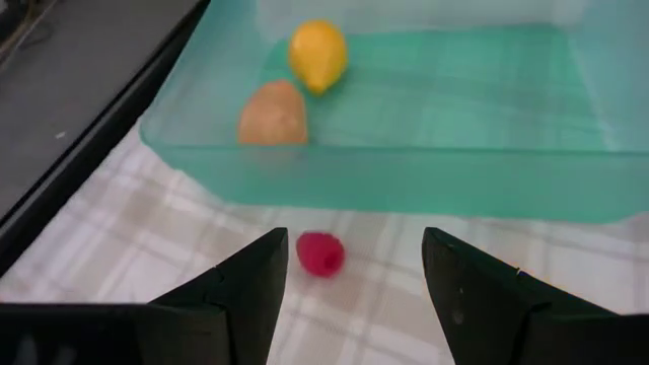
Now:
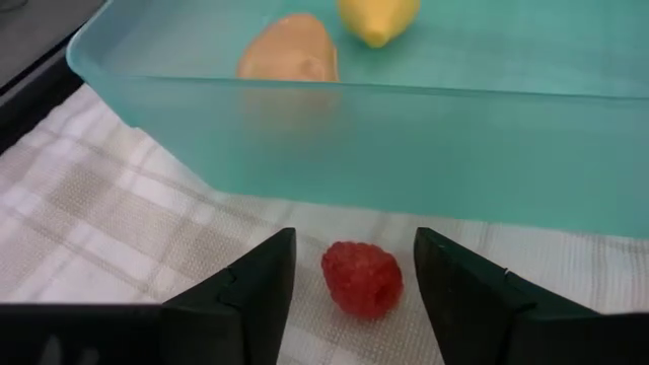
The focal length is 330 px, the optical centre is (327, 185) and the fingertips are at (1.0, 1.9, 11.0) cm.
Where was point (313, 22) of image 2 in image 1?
[288, 86]
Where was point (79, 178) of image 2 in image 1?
[138, 201]
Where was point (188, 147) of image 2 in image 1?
[209, 179]
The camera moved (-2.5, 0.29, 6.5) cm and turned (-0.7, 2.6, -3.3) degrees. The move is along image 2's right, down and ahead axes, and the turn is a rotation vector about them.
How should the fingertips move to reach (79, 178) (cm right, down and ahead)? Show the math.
Match in image 1: (138, 201)
Lens distortion: small
Without the rotation = (138, 201) rotated by (0.7, -2.6, 3.3) degrees = (117, 186)
Parallax in x = 117 - 79 = 38 px
Pixels from centre = 117 - 327 = -210 px
Depth = (focal length · move right - pixels from centre · move ahead) / parallax = (330 · (-2.5) - (-210) · 6.5) / 38 = (-825 - (-1365)) / 38 = 540 / 38 = 14.2 cm
Right of the camera ≈ -10.9 cm
Down from the camera ≈ -0.3 cm
From the fingertips = (right, down, depth) - fingertips = (-10.9, -0.3, 14.2) - (1.0, 1.9, 11.0) = (-11.9, -2.2, 3.2) cm
Between the fingers? no
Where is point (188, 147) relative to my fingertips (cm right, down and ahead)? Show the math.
Match in image 1: (209, 179)
Lens distortion: small
Without the rotation = (209, 179) rotated by (0.7, -2.6, 3.3) degrees = (192, 167)
Parallax in y = 167 - 147 = 20 px
Pixels from centre = 167 - 185 = -18 px
Depth = (focal length · move down - pixels from centre · move ahead) / parallax = (330 · 0.29 - (-18) · 6.5) / 20 = (95.7 - (-117)) / 20 = 212.7 / 20 = 10.6 cm
Right of the camera = (x - centre x) · depth / focal length = (188 - 327) · 10.6 / 330 = -4.5 cm
Down from the camera = (y - centre y) · depth / focal length = (147 - 185) · 10.6 / 330 = -1.2 cm
From the fingertips = (right, down, depth) - fingertips = (-4.5, -1.2, 10.6) - (1.0, 1.9, 11.0) = (-5.5, -3.1, -0.4) cm
Between the fingers? no
